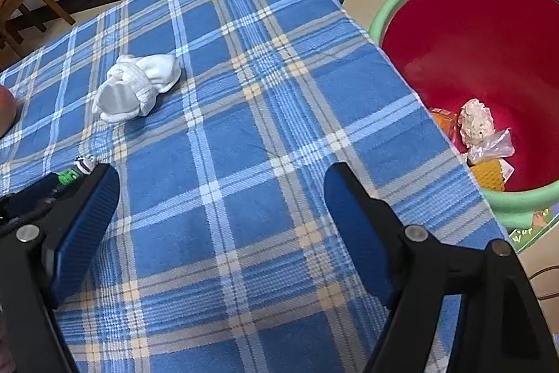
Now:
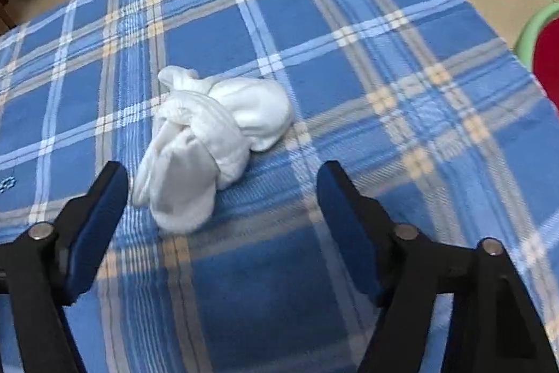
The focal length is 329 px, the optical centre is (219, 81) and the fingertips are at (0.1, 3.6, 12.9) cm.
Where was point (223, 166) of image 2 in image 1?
[139, 97]
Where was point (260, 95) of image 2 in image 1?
[157, 60]
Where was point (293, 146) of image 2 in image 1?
[185, 91]
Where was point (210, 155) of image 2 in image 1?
[132, 91]
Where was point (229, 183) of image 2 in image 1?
[146, 111]
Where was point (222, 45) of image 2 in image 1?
[159, 45]
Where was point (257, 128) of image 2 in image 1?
[158, 78]
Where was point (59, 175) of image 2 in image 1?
[63, 127]
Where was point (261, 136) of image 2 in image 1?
[162, 83]
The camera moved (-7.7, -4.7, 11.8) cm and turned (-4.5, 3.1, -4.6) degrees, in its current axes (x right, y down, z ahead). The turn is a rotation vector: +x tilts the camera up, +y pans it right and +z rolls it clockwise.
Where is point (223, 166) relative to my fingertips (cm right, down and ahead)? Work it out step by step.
Match in image 1: (139, 97)
Lens distortion: small
Corrected for the turn = (139, 97) rotated by (4.5, -3.1, 4.6) degrees = (120, 64)
Parallax in x = 120 - 223 = -103 px
Pixels from centre = 120 - 219 = -99 px
Depth = (focal length * move right - pixels from centre * move ahead) / parallax = (329 * (-7.7) - (-99) * 11.8) / (-103) = (-2533.3 - (-1168.2)) / (-103) = -1365.1 / (-103) = 13.3 cm
Right of the camera = (x - centre x) * depth / focal length = (223 - 219) * 13.3 / 329 = 0.2 cm
Down from the camera = (y - centre y) * depth / focal length = (166 - 81) * 13.3 / 329 = 3.4 cm
From the fingertips = (right, down, depth) - fingertips = (0.2, 3.4, 13.3) - (0.1, 3.6, 12.9) = (0.1, -0.2, 0.4) cm
Would the fingertips close on that exact spot? yes
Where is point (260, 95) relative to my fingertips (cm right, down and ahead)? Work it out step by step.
Match in image 1: (157, 60)
Lens distortion: small
Corrected for the turn = (157, 60) rotated by (4.5, -3.1, 4.6) degrees = (141, 28)
Parallax in x = 141 - 260 = -119 px
Pixels from centre = 141 - 219 = -78 px
Depth = (focal length * move right - pixels from centre * move ahead) / parallax = (329 * (-7.7) - (-78) * 11.8) / (-119) = (-2533.3 - (-920.4)) / (-119) = -1612.9 / (-119) = 13.6 cm
Right of the camera = (x - centre x) * depth / focal length = (260 - 219) * 13.6 / 329 = 1.7 cm
Down from the camera = (y - centre y) * depth / focal length = (95 - 81) * 13.6 / 329 = 0.6 cm
From the fingertips = (right, down, depth) - fingertips = (1.7, 0.6, 13.6) - (0.1, 3.6, 12.9) = (1.6, -3.0, 0.7) cm
Would the fingertips close on that exact spot? no
